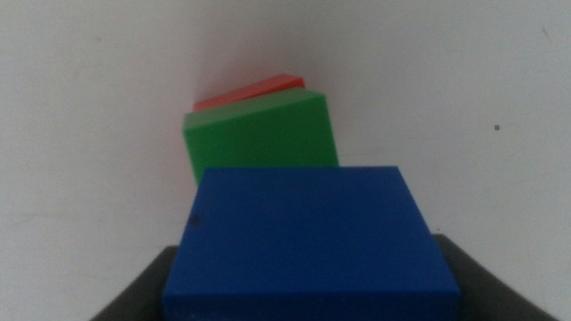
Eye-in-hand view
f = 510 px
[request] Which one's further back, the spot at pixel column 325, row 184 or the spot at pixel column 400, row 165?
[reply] The spot at pixel column 400, row 165
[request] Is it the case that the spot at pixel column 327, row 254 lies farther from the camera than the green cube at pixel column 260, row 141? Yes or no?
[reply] No
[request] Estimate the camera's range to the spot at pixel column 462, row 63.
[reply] About 276 mm
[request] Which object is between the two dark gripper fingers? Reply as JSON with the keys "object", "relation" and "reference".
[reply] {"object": "blue block", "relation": "between", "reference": "dark gripper fingers"}
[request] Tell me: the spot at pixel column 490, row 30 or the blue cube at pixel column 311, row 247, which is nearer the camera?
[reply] The blue cube at pixel column 311, row 247
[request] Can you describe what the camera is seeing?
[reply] A large blue block fills the lower middle of the view, with dark gripper fingers on either side of it. A green block and a red block are partly hidden beyond it, against a plain pale surface.
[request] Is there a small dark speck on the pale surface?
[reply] Yes, there is a small dark speck on the right side of the surface.
